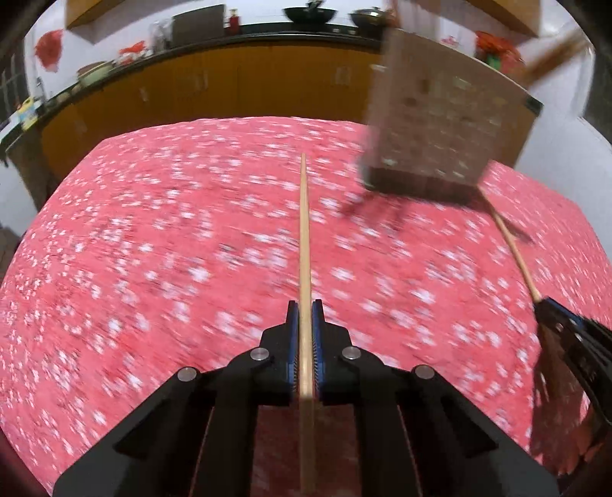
**Please determine whether the spot at (196, 343) is closer to the camera than the spot at (414, 374). Answer yes or no.**
No

**What's the as-the-crow-flies distance from the spot at (111, 197) to the spot at (414, 374) in millimetres? Leave out the unit.**
292

**From the camera, how far is the spot at (105, 229) in millimetres? Leave out the unit.**
159

**Distance, the spot at (110, 309) to the spot at (112, 332) in millimetres? Leave out the unit.**
18

**Estimate the extra distance from the camera to the spot at (111, 197) compared with the spot at (284, 307). Answer in millimetres. Leave out the unit.**
54

